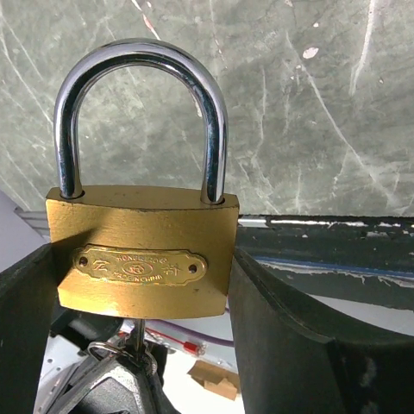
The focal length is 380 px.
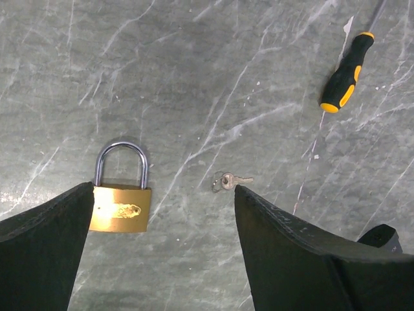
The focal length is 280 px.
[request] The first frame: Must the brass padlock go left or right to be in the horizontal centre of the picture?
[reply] right
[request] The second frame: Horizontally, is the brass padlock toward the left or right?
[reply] left
